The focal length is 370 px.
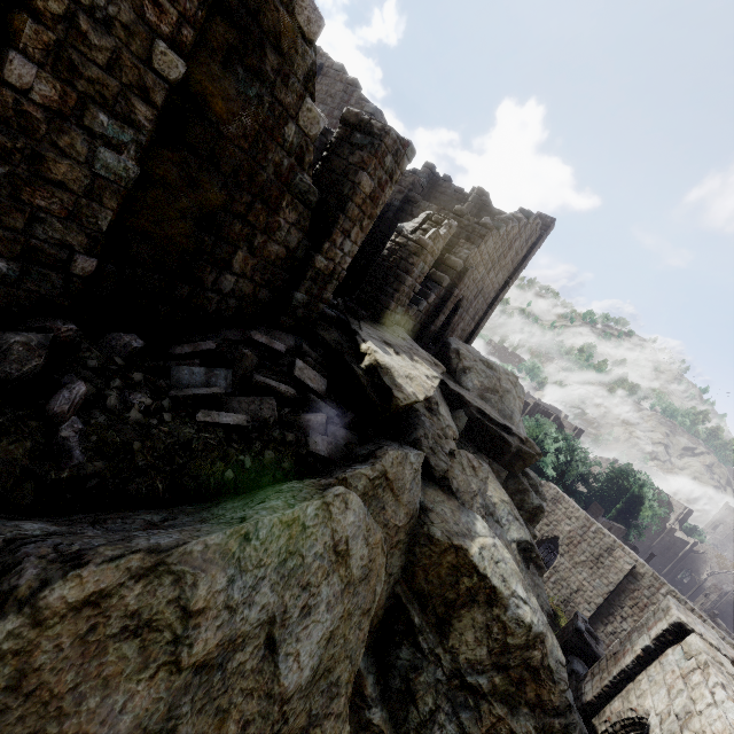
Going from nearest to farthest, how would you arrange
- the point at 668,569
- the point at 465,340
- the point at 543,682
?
the point at 543,682, the point at 465,340, the point at 668,569

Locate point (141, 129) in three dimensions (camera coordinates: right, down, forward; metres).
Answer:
(-2.72, -2.87, 4.43)

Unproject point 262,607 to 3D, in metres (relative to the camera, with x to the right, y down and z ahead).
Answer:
(-1.08, 2.47, 3.78)

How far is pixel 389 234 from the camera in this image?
62.0 ft

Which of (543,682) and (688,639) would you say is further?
(688,639)

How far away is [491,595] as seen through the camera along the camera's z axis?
722 cm

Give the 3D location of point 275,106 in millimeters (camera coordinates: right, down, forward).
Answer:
(-1460, -4177, 5875)

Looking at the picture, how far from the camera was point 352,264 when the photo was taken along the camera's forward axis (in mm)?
18984

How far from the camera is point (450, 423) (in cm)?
1291

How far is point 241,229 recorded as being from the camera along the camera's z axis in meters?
6.71

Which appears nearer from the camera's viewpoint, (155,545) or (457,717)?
(155,545)

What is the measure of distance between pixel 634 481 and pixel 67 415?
59.2 m

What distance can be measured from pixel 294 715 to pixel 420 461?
4661 mm

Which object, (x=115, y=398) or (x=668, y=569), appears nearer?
(x=115, y=398)

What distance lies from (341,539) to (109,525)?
2568 mm

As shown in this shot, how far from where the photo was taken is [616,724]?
947cm

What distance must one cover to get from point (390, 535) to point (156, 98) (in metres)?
7.47

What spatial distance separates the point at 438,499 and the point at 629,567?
24.4 m

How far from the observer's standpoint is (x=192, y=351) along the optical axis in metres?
6.37

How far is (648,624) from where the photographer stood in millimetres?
10469

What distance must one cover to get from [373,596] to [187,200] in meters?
6.65

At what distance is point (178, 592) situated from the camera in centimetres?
311

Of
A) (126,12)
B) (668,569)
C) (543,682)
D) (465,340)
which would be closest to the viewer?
(126,12)
